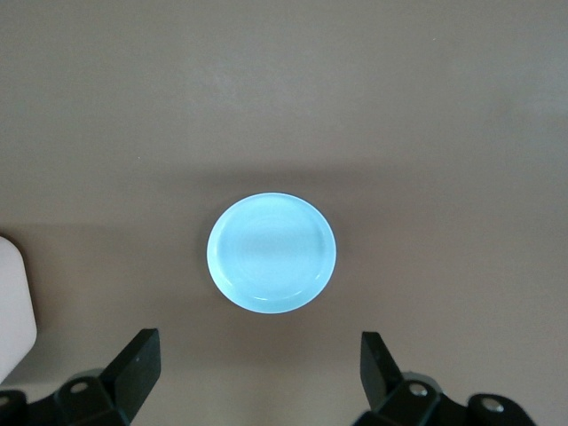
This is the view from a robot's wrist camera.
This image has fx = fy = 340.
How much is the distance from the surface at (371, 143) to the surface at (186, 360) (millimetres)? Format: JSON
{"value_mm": 440}
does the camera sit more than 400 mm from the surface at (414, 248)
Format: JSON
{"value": true}
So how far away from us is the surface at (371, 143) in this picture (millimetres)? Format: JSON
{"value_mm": 481}
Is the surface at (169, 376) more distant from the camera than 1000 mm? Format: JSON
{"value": false}
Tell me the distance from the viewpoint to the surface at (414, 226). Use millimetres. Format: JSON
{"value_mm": 515}
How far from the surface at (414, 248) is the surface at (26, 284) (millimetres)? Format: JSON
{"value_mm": 570}
